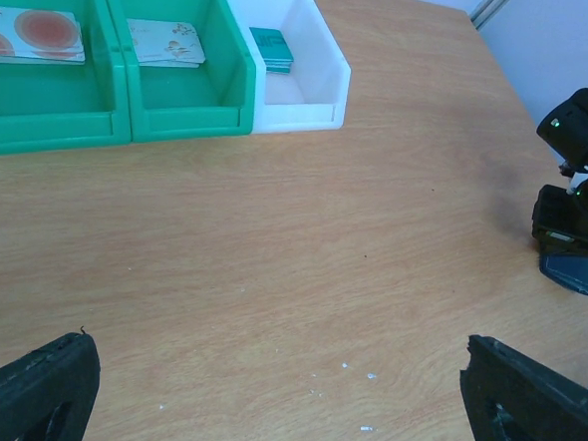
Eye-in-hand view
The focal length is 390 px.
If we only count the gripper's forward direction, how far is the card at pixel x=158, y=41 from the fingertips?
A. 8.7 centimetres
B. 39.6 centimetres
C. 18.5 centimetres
B
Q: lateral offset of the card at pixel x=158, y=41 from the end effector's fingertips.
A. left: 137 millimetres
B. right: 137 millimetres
A
